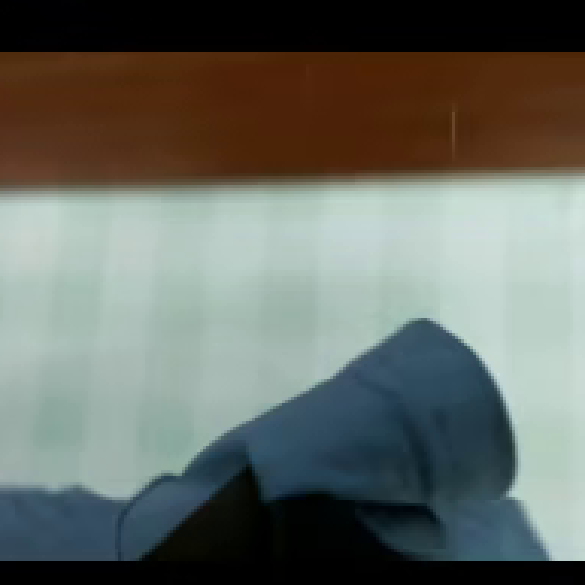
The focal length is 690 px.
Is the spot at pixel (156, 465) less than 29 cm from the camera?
No
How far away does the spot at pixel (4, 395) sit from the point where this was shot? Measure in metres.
About 0.491 m
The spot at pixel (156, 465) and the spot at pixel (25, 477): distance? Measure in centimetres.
About 9.5 cm
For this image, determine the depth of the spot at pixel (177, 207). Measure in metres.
About 0.516 m
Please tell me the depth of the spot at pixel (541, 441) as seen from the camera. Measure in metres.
About 0.422 m
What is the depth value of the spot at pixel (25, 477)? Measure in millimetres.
About 467 mm
